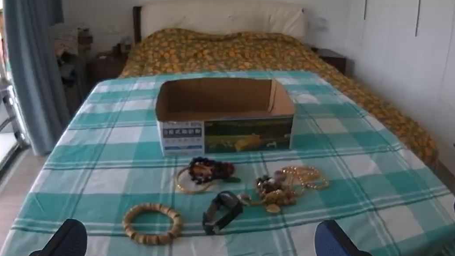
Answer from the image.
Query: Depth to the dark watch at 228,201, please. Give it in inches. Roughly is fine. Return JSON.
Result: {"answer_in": 16}
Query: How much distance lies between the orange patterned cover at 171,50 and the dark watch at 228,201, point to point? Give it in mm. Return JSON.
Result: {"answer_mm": 2062}
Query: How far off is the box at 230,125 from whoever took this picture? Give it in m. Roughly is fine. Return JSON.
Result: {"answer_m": 0.53}
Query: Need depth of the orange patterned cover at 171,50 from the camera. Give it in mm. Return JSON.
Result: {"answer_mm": 2237}
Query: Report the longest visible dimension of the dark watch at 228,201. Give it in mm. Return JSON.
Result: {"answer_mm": 69}
